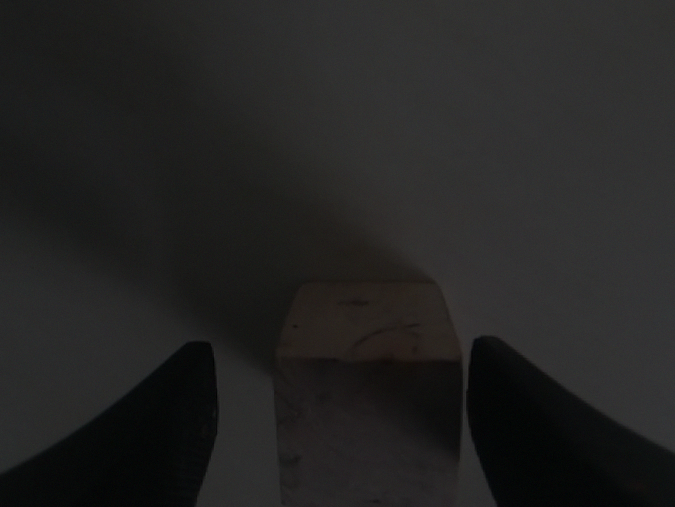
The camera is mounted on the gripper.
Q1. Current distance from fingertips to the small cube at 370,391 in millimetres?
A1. 14 millimeters

